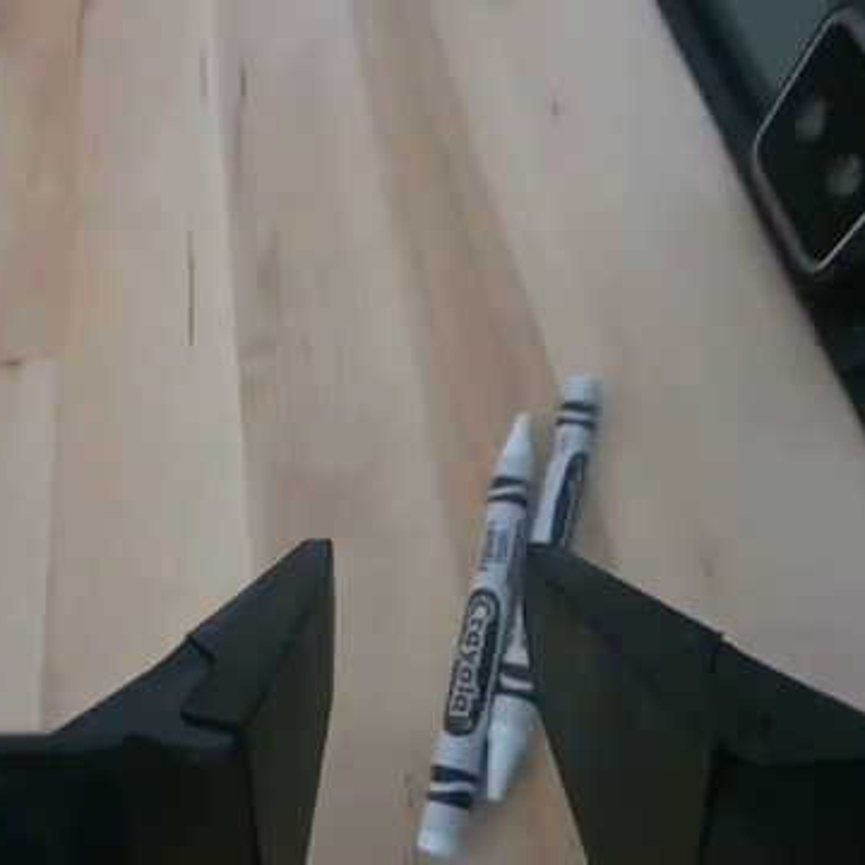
Relative to the end effector, the white crayon at (479,652) falls on the right.
The depth of the white crayon at (479,652) is 15.1 centimetres.
